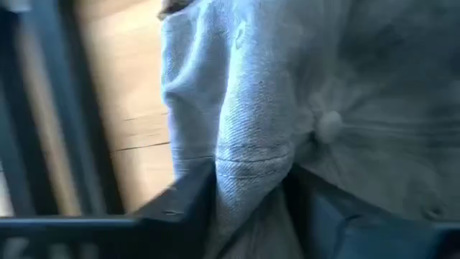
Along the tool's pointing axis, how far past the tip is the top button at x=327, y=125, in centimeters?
1.4
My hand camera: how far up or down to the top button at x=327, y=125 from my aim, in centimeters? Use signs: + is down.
-1.9
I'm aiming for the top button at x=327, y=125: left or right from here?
right
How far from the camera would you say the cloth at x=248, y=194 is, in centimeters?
8.2
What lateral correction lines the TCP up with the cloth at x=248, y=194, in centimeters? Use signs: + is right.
-0.4
